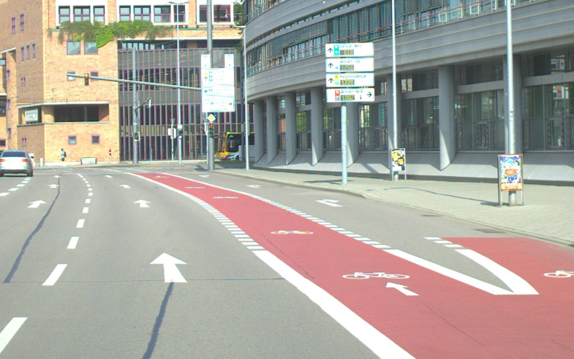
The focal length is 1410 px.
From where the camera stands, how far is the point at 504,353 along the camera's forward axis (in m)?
10.7

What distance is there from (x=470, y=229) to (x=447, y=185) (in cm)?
1847

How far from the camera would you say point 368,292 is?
49.6 ft

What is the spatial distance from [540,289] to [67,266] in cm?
631

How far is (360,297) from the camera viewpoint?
579 inches

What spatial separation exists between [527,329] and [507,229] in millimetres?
15481

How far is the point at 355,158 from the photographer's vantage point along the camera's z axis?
218ft

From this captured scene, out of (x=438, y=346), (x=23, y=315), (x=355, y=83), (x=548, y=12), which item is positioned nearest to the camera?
(x=438, y=346)

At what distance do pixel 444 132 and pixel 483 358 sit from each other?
152 ft

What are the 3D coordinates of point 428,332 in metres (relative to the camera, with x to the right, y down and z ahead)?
(1.19, 1.27, 11.86)

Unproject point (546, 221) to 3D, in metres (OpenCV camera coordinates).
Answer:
(5.27, 0.85, 28.68)

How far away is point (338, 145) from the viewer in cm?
7120

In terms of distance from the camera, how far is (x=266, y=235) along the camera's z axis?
988 inches

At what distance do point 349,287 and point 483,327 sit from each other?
140 inches

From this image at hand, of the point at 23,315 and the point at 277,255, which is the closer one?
the point at 23,315

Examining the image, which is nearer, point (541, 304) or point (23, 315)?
point (23, 315)

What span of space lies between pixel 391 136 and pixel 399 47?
9.89 metres

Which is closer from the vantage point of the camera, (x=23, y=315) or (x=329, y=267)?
(x=23, y=315)

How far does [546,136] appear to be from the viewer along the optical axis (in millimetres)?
47627

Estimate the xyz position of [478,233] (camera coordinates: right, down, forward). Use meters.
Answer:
(3.51, 0.98, 25.85)

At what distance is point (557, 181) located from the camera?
44.5 metres

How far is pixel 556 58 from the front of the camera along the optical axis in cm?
4677

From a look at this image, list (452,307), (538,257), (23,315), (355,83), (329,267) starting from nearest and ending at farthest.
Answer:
1. (23,315)
2. (452,307)
3. (329,267)
4. (538,257)
5. (355,83)
